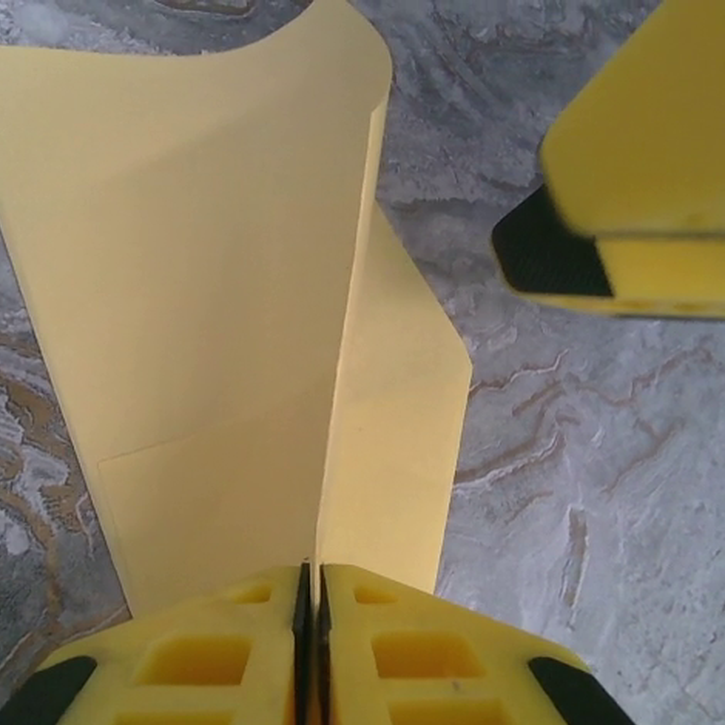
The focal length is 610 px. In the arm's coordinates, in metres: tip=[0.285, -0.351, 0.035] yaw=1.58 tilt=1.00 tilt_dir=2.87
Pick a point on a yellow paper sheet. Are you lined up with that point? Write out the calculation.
Yellow paper sheet: pixel (184, 199)
Where the gripper would land if it went straight down: (270, 612)
Gap right in the image ≈ -0.025 m
Gap up in the image ≈ 0.084 m
Image right, in the arm's axes = (cos(yaw), sin(yaw)) = (cos(1.58), sin(1.58)) = (-0.009, 1.000)
Image up, in the arm's axes = (-sin(yaw), cos(yaw)) = (-1.000, -0.009)
Move = gap right × image right + gap up × image up = -0.025 × (-0.009, 1.000) + 0.084 × (-1.000, -0.009) = (-0.084, -0.026) m
Goal = tip + move = (0.285, -0.351) + (-0.084, -0.026) = (0.201, -0.377) m
Length of the move = √((-0.084)² + (-0.026)²) = 0.088 m
Lined up (within 0.02 m)? 0.088 ≥ 0.02, so no
